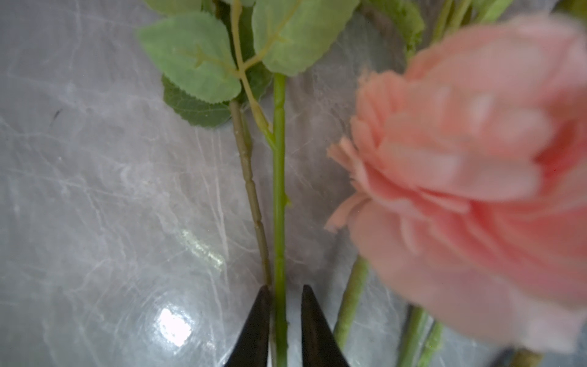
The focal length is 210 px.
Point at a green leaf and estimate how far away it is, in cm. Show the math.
Location: (186, 43)
Endpoints: (158, 68), (230, 51)
Span in the image = √((230 - 158)² + (68 - 51)²) = 74 px
Physical span ≈ 3.1 cm
Distance = focal length · physical span / span in the image = 210 · 3.1 / 74 = 8.8 cm
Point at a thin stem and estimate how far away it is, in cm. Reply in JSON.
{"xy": [347, 302], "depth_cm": 9.3}
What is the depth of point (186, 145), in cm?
10.7
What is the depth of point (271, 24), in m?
0.069
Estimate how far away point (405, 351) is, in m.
0.105
